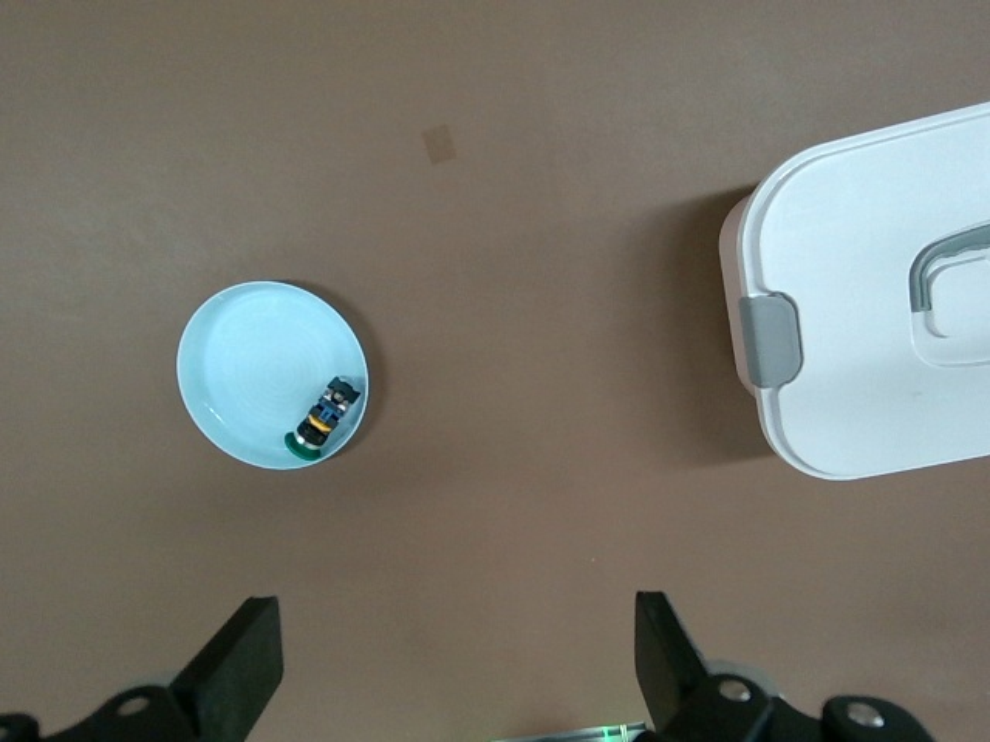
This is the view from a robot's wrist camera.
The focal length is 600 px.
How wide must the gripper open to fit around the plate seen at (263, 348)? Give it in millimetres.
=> 185
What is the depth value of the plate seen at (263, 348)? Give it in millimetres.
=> 581
